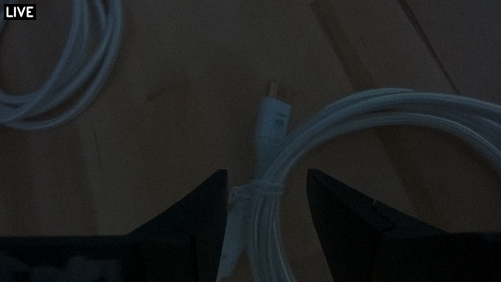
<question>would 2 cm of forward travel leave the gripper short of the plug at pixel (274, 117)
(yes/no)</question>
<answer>yes</answer>
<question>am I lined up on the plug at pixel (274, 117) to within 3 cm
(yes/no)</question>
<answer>yes</answer>
